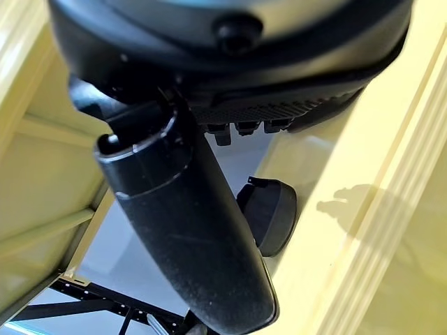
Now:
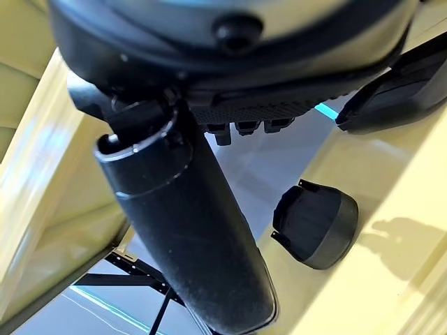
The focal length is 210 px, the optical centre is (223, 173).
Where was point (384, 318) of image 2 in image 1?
[322, 288]
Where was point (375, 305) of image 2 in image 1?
[314, 278]
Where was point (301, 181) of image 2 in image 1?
[251, 179]
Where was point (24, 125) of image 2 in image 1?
out of view
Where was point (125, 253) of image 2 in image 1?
[74, 278]
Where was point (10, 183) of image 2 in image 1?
out of view
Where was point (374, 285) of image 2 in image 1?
[312, 261]
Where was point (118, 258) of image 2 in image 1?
[67, 285]
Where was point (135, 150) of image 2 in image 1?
on the gripper
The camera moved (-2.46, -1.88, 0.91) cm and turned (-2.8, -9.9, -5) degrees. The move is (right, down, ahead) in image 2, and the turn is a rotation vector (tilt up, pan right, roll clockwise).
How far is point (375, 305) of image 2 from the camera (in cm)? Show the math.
Same point in image 1: (314, 278)
Lens distortion: small
Corrected for the turn = (314, 278) rotated by (2.8, 9.9, 5) degrees = (348, 284)
Shift in x = 348 − 375 = -27 px
Pixels from centre = 348 − 223 = 125 px
Depth = (focal length × move right − pixels from centre × move ahead) / shift = (210 × (-2.46) − 125 × 0.91) / (-27) = (-516.6 − 113.75) / (-27) = -630.35 / (-27) = 23.3 cm
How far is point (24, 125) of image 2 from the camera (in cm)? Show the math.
Same point in image 1: out of view, so can't triangulate
Depth ≈ 19.1 cm
